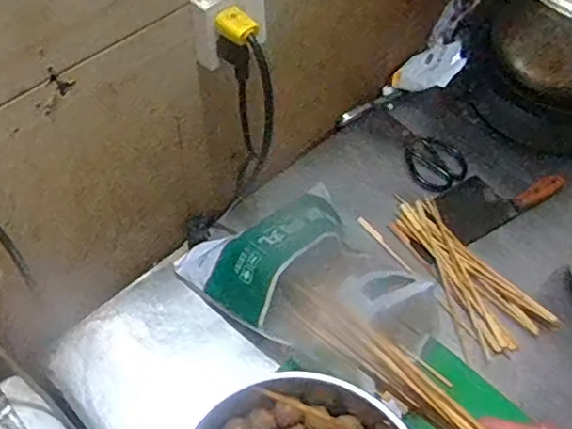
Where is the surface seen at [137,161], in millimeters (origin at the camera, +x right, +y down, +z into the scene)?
(-198, -71, 805)

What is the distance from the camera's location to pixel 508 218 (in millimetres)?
1069

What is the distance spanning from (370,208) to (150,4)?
558 mm

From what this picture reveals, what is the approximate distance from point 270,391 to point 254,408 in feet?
0.096

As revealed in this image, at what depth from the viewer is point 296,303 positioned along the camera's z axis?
2.775 ft

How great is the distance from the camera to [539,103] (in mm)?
1144

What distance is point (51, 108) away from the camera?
0.628 metres

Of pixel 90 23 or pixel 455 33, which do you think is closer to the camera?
pixel 90 23

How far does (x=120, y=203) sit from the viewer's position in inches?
32.71

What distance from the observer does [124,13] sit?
0.621 metres

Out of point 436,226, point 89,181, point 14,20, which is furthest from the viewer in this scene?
point 436,226

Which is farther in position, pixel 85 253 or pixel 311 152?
pixel 311 152

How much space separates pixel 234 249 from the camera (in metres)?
0.875

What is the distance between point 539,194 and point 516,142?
11.2cm

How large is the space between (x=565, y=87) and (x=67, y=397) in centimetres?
93.9

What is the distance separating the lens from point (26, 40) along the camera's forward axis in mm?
561

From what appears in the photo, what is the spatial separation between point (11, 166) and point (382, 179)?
659 millimetres

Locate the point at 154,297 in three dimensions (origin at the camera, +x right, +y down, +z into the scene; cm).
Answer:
(-20.5, 13.0, 94.1)

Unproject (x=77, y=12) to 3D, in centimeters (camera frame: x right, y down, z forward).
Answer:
(-20.1, -19.5, 57.8)

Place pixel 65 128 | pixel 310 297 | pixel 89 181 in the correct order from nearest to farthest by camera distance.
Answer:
pixel 65 128, pixel 89 181, pixel 310 297

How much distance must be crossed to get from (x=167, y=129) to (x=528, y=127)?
2.293ft

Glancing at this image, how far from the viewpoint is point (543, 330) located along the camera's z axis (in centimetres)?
93.4
